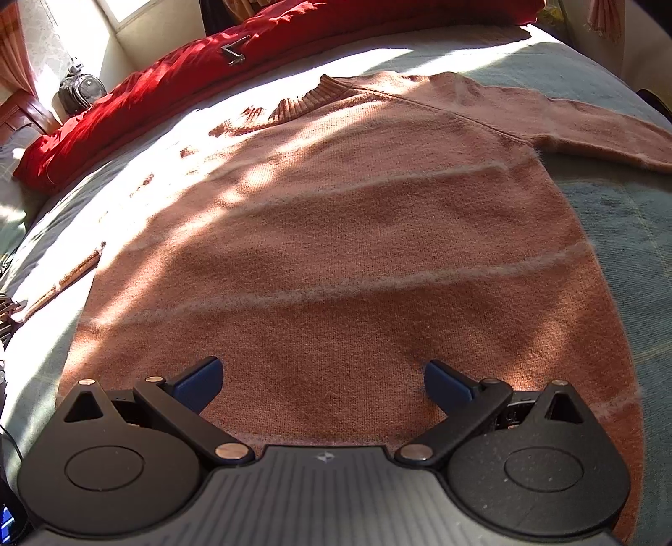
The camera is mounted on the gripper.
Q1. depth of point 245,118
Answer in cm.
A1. 37.9

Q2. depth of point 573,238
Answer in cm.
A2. 15.1

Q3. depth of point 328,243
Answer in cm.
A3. 21.0

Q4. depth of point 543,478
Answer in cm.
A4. 4.0

